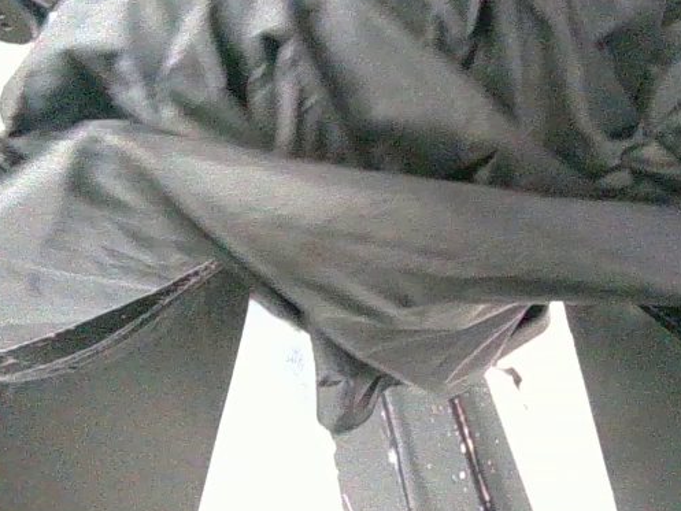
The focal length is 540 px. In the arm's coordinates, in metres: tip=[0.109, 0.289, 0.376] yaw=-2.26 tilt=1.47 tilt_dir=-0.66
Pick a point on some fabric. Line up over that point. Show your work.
Fabric: at (300, 69)
Where the gripper would land: (404, 260)
Offset right in the picture: about 0.004 m
Offset up in the picture: about 0.005 m
Picture right, in the arm's axes = (cos(yaw), sin(yaw)) = (cos(-2.26), sin(-2.26)) = (-0.636, -0.772)
Picture up, in the arm's axes = (-sin(yaw), cos(yaw)) = (0.772, -0.636)
Move = offset right * picture right + offset up * picture up = 0.004 * (-0.636, -0.772) + 0.005 * (0.772, -0.636) = (0.001, -0.006) m
New position = tip + move = (0.109, 0.289) + (0.001, -0.006) = (0.110, 0.283) m
Distance to move = sqrt(0.001^2 + (-0.006)^2) = 0.006 m
Lined up already (within 0.02 m)? 0.006 < 0.02, so yes
